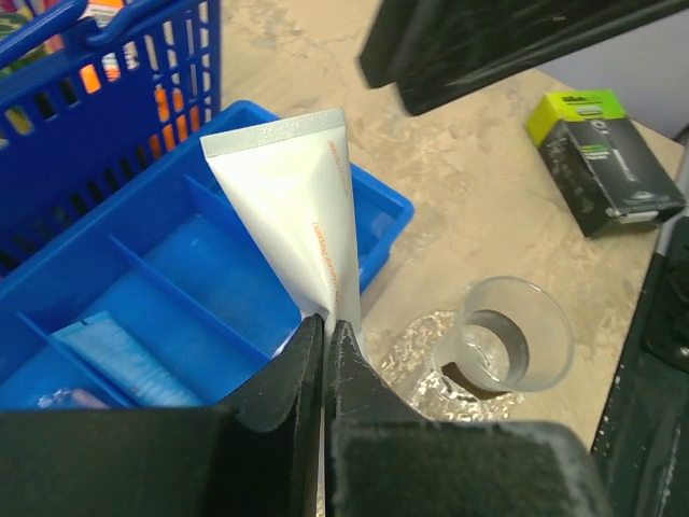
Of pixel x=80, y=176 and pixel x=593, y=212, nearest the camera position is pixel x=80, y=176.
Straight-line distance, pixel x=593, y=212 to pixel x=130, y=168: 46.8 centimeters.
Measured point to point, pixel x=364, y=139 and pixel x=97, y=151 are 29.1 centimeters apart.
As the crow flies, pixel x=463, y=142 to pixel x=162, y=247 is 37.0 centimeters.
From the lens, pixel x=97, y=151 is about 30.6 centimeters away.
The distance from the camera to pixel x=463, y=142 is 52.4 centimeters.
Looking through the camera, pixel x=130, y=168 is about 35.1 centimeters away.
